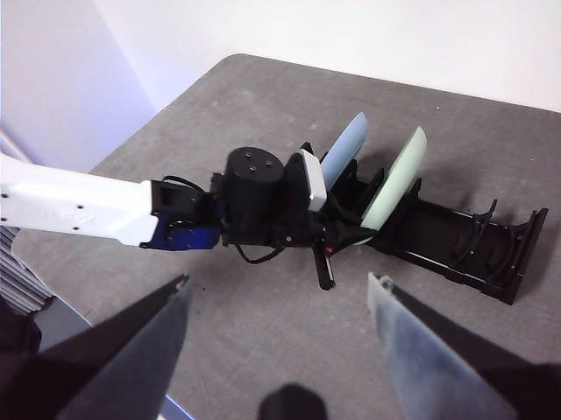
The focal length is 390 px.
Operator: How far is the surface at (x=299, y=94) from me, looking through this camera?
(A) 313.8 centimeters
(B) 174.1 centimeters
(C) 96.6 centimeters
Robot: (C) 96.6 centimeters
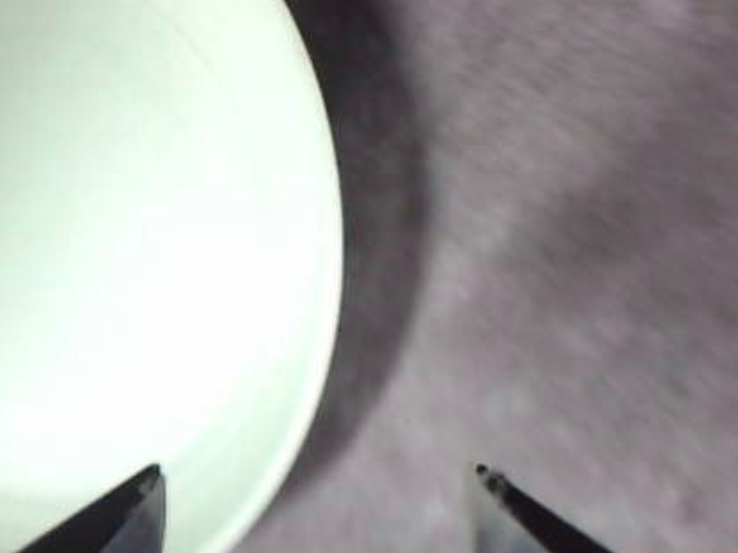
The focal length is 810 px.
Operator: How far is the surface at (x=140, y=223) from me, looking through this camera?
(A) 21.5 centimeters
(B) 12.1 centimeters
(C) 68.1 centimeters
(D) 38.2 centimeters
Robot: (A) 21.5 centimeters
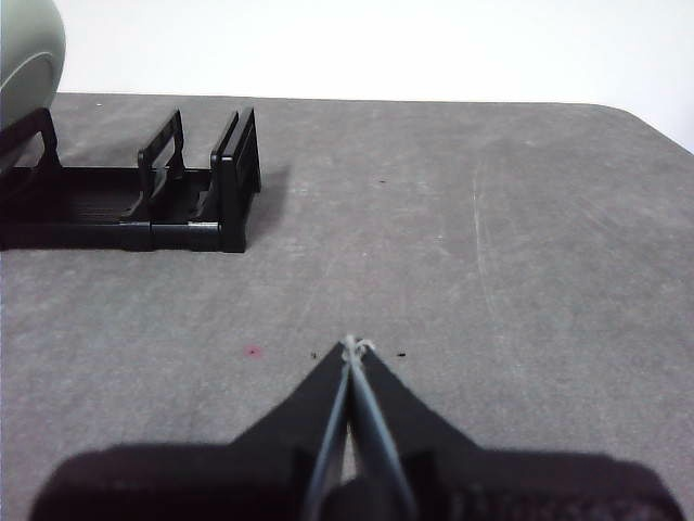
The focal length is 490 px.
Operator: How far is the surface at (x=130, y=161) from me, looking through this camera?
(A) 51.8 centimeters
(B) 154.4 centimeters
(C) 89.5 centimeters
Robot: (A) 51.8 centimeters
